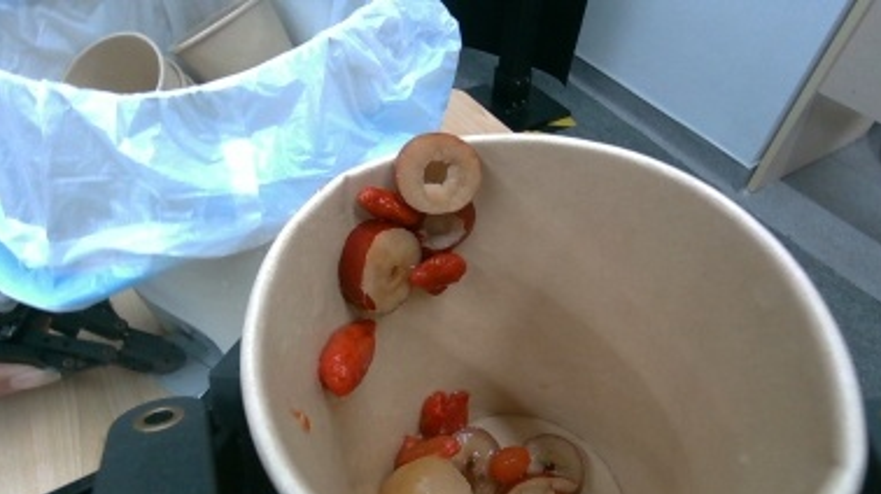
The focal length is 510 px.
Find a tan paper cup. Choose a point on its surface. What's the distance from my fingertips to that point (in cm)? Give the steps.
Where the fingertips would meet: at (493, 318), depth: about 11.2 cm
Tan paper cup: at (630, 332), depth: about 11.5 cm
Forward = object depth - fingertip depth = 11.5 - 11.2 = 0.3 cm
Right of the fingertips: about 3.2 cm
Down from the fingertips: about 0.3 cm
Distance = sqrt(forward^2 + right^2 + down^2) = sqrt(0.3^2 + 3.2^2 + 0.3^2) = 3.2 cm
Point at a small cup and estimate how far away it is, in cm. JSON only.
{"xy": [238, 38], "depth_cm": 30.9}
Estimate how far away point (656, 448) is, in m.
0.115
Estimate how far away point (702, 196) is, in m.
0.086
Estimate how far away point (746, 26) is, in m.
1.291
